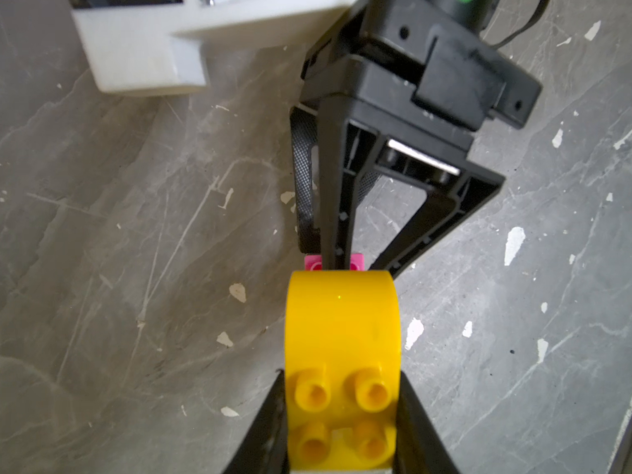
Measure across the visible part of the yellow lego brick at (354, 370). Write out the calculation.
Physical size ≈ 3.0 cm
Edge pixels: (285, 370), (400, 370)
Size in the image = 400 − 285 = 115 px
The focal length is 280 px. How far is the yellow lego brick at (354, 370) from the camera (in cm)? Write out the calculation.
Depth = focal length × physical size / size in the image = 280 × 3.0 / 115 = 7.3 cm
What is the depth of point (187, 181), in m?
0.18
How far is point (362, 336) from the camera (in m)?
0.07
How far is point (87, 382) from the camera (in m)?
0.17
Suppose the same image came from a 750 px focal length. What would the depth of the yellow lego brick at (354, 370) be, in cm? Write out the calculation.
Depth = focal length × physical size / size in the image = 750 × 3.0 / 115 = 19.6 cm
